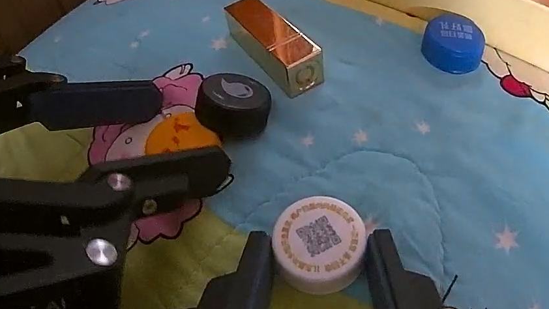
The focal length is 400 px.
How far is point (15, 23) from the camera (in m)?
0.215
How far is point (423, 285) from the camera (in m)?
0.094
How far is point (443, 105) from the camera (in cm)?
16.5
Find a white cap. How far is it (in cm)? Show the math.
Pixel: (320, 235)
Endpoints: (319, 196), (319, 294)
Span in pixels = 294 − 196 = 98 px
Actual span ≈ 3.1 cm
Distance from the camera = focal length × actual span ÷ span in pixels = 400 × 3.1 ÷ 98 = 12.7 cm
